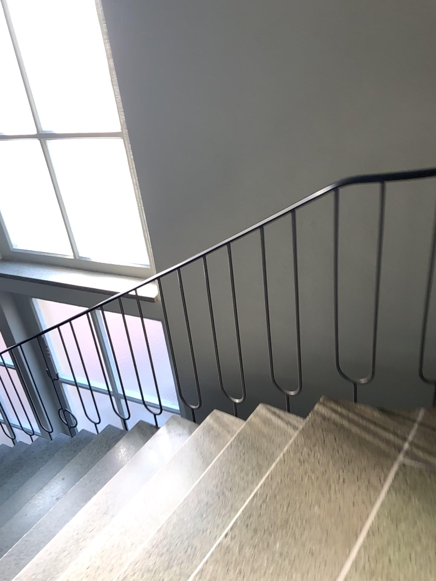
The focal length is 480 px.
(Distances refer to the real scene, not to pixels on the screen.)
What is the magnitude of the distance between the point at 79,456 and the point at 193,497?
147 cm

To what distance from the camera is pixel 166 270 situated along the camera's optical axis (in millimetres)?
2533

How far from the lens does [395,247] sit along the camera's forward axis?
6.68 ft

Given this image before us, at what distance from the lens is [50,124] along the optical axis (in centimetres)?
291

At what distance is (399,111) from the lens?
1782 mm

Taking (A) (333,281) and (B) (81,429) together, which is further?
(B) (81,429)

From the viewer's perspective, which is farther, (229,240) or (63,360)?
(63,360)

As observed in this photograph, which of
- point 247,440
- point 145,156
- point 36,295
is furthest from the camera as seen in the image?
point 36,295

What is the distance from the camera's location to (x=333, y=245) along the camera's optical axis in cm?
215

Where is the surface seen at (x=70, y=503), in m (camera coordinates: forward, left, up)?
(2.49, 0.76, -1.11)

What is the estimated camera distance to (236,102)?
2043mm

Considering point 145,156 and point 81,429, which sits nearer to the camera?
point 145,156

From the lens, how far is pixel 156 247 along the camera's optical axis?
2645 millimetres

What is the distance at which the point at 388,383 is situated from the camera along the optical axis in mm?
2387

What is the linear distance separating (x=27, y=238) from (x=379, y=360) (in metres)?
2.58

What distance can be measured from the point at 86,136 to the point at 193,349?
1386 mm

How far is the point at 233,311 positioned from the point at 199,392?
575 mm

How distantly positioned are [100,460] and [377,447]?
1690mm

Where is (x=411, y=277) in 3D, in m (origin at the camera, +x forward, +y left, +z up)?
(2.07, -0.82, 0.05)

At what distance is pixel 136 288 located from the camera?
276 cm

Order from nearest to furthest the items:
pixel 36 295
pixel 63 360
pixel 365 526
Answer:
pixel 365 526
pixel 36 295
pixel 63 360

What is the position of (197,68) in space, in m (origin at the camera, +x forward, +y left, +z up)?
(2.05, 0.09, 0.93)

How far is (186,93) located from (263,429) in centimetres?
150
